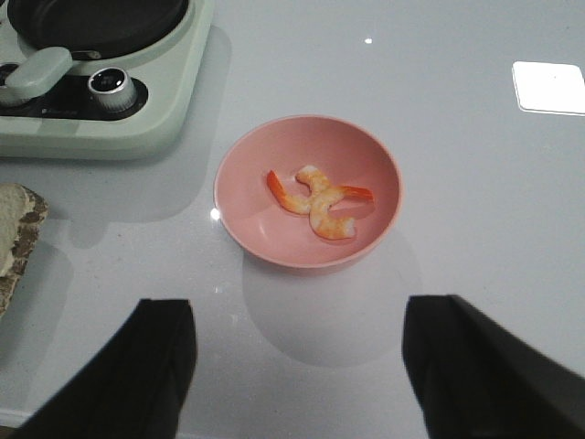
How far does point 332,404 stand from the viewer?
297 mm

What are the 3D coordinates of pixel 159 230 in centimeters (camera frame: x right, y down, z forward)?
(-10.8, 1.8, 37.4)

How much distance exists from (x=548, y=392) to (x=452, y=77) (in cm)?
44.1

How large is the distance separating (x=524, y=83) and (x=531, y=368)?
0.447 m

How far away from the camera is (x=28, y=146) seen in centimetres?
37.1

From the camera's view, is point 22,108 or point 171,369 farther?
point 22,108

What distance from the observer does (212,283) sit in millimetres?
347

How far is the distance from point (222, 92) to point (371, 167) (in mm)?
193

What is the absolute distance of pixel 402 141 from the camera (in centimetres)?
41.8

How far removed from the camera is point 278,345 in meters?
0.319

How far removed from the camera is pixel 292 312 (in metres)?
0.332

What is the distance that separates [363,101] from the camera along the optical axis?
44.9 cm

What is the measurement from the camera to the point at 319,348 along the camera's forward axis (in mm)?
317

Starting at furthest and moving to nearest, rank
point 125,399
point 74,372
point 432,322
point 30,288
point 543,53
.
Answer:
point 543,53 > point 30,288 > point 74,372 > point 432,322 > point 125,399

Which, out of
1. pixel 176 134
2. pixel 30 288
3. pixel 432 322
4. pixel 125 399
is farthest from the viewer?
pixel 176 134

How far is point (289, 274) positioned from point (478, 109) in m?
0.250

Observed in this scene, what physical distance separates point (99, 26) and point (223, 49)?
12.7cm

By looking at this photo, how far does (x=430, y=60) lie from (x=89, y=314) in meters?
0.403

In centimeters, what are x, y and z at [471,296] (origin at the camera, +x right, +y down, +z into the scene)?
(13.4, 6.5, 33.4)

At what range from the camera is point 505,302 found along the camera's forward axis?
331mm

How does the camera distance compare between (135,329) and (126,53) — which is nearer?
(135,329)

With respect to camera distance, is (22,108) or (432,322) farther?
(22,108)

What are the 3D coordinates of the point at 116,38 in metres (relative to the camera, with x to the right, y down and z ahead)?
(-0.155, -0.152, 0.407)
